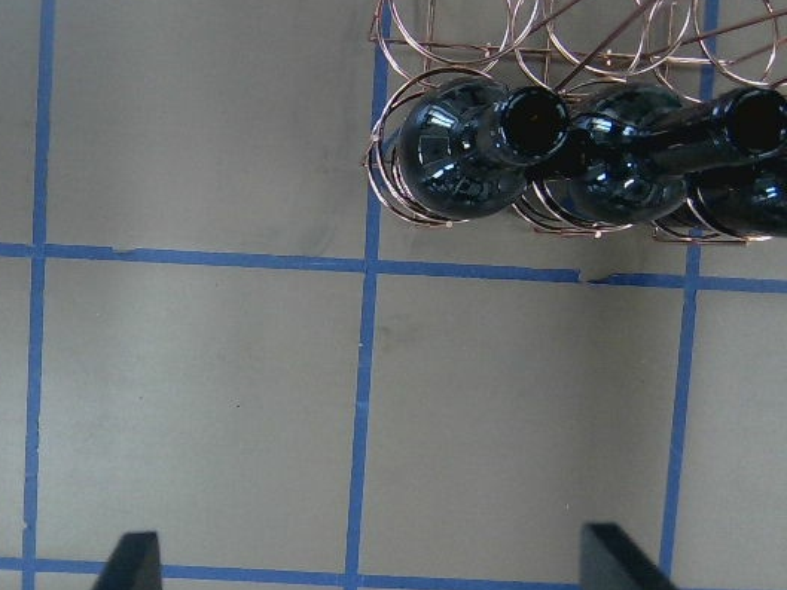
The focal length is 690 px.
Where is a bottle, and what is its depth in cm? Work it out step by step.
Location: (470, 137)
Edge pixels: (423, 97), (527, 181)
Apparent span = √((527 − 423)² + (181 − 97)²) = 134 px
Physical span ≈ 6.9 cm
Distance from the camera = focal length × physical span / apparent span = 690 × 6.9 / 134 = 35.5 cm
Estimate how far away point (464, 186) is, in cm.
34.7
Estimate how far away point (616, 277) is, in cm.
50.4
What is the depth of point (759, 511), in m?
0.515
